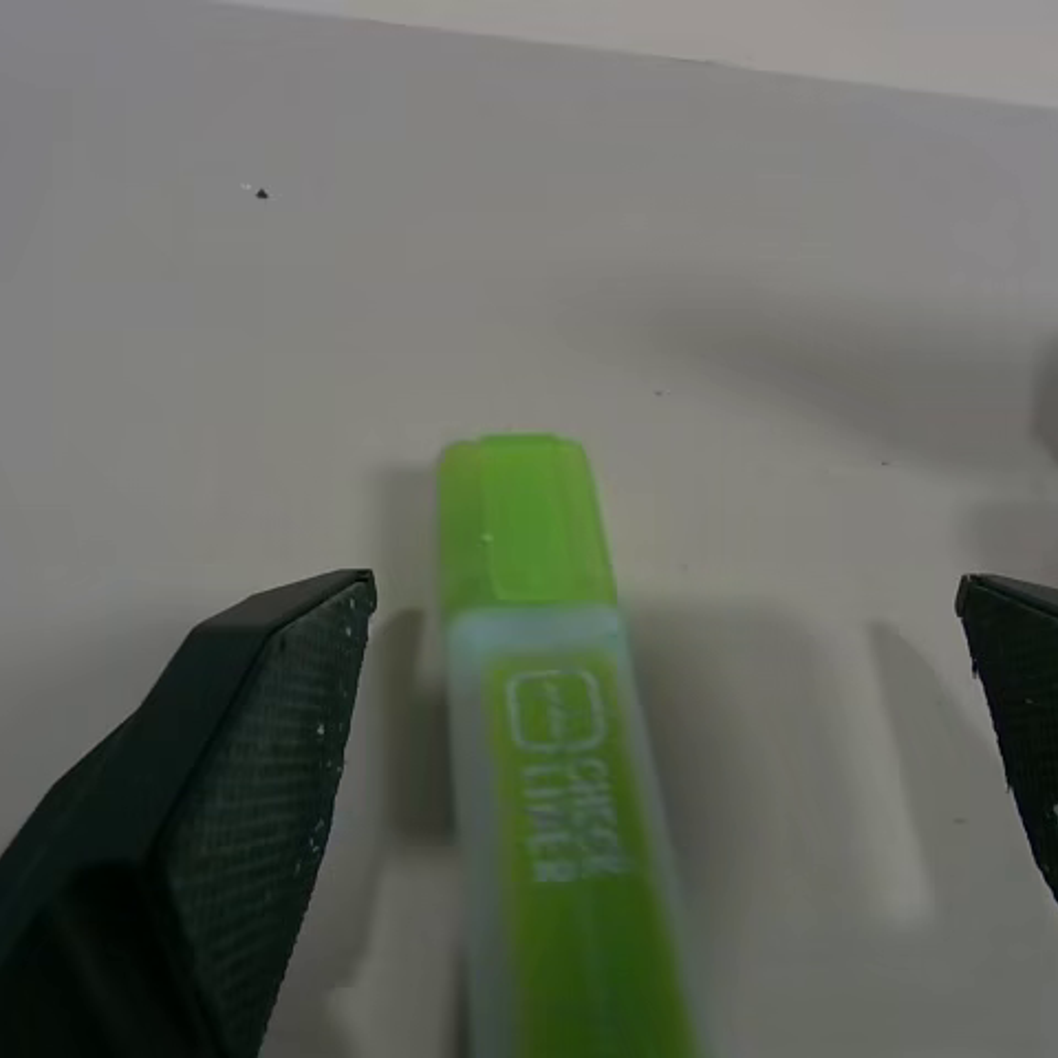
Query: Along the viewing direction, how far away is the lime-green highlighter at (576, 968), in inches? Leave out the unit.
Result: 3.1
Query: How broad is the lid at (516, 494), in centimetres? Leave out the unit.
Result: 2.0
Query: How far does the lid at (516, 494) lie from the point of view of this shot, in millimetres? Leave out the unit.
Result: 112
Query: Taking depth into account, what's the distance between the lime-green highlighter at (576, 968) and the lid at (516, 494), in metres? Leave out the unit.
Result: 0.057
